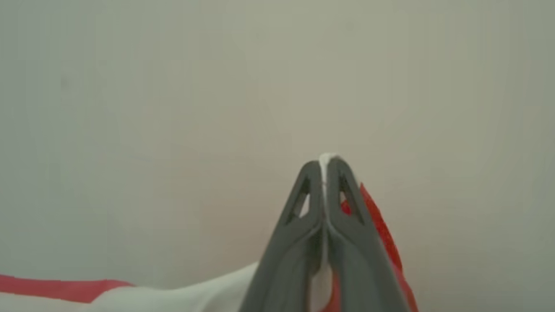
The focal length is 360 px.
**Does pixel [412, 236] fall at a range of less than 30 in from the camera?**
yes

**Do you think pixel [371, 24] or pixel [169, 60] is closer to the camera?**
pixel [371, 24]

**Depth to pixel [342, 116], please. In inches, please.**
11.3 in

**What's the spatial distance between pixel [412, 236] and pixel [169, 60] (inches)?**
10.3 in

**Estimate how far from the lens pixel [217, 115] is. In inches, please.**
12.7 in

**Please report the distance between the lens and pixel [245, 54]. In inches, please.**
11.5 in

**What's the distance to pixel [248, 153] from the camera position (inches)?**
12.9 in

